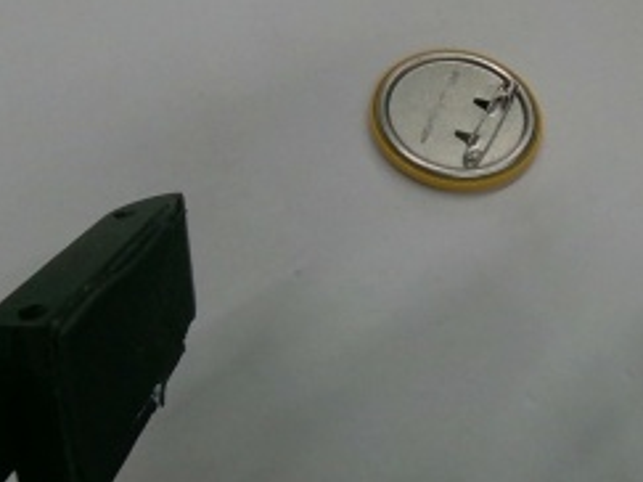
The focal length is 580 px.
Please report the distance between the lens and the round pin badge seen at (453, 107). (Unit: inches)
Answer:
~6.0 in
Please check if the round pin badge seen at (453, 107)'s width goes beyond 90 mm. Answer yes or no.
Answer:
no
